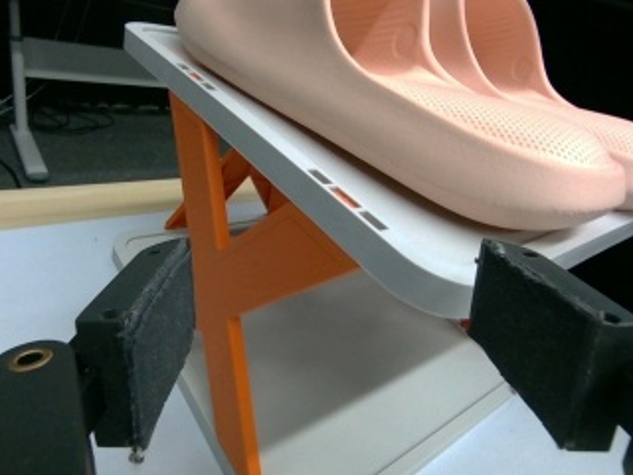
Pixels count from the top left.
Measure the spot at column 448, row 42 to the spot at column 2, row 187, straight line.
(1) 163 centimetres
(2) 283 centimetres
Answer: 1
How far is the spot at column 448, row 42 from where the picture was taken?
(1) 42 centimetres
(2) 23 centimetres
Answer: 2
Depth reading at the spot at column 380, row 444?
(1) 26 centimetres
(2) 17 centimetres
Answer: 1
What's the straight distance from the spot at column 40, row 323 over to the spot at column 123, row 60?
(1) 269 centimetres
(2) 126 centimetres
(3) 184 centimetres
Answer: 3
